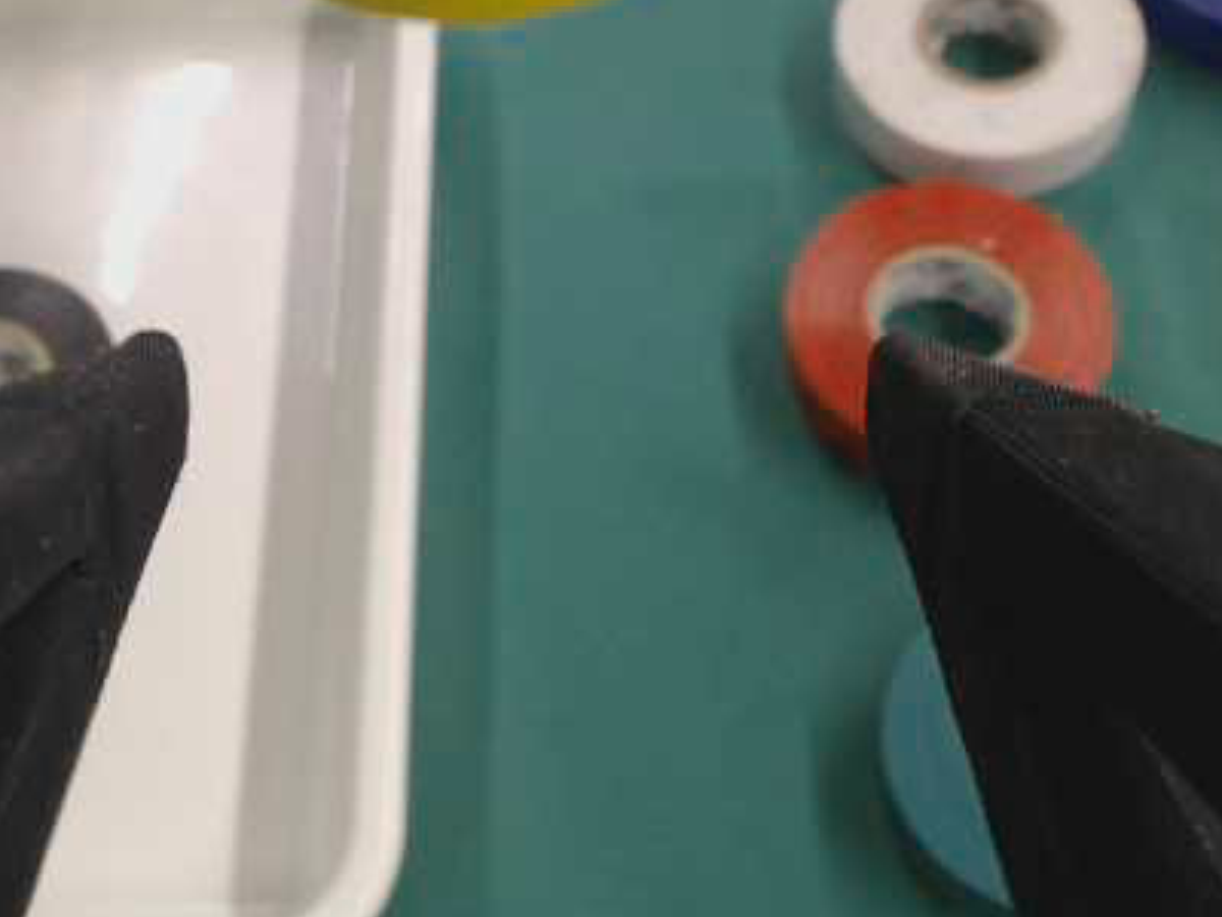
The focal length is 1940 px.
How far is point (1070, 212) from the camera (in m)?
0.48
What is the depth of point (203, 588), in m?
0.44
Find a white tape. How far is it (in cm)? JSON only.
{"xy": [1031, 129], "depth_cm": 46.9}
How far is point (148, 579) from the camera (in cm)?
44.3
